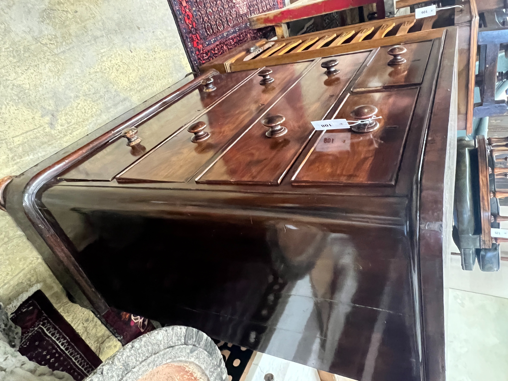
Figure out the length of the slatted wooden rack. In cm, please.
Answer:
Around 93 cm long.
